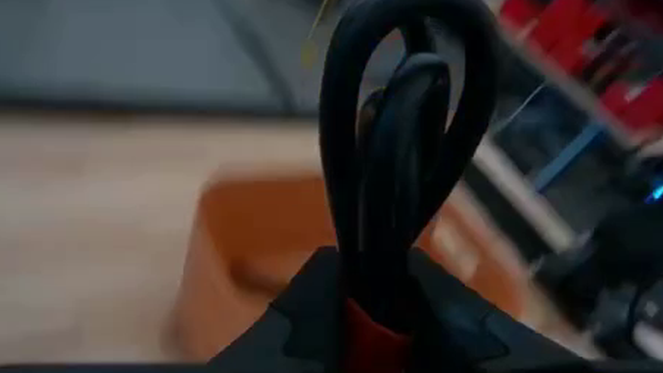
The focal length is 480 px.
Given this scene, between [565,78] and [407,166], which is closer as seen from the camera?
[407,166]

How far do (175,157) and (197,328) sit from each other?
22.9 cm

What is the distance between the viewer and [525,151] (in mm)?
3333

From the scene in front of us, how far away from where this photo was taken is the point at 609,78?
2.103 m

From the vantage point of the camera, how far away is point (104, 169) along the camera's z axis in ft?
1.512

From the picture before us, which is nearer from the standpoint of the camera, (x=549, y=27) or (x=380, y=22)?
(x=380, y=22)

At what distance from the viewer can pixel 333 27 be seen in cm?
345.0

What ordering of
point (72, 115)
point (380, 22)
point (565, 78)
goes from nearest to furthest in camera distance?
point (380, 22)
point (72, 115)
point (565, 78)

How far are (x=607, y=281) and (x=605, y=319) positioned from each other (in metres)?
0.056

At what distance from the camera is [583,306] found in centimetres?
65.1

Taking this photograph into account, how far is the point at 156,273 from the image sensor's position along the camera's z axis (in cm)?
41.0

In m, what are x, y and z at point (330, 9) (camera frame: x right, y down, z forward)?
(-0.007, -1.356, 3.653)

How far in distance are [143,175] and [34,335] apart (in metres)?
0.190

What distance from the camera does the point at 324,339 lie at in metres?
0.065

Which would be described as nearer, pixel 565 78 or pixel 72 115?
pixel 72 115

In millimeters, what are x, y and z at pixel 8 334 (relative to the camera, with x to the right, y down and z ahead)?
(-224, 102, 323)

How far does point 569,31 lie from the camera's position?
7.111 ft

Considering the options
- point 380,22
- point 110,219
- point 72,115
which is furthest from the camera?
point 72,115

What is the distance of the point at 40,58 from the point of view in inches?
71.70

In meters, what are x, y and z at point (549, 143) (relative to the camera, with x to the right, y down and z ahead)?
(1.546, -0.307, 3.379)

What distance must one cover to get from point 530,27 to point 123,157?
2300mm

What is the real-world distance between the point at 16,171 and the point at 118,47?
1.912 m

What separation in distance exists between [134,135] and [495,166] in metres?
0.634
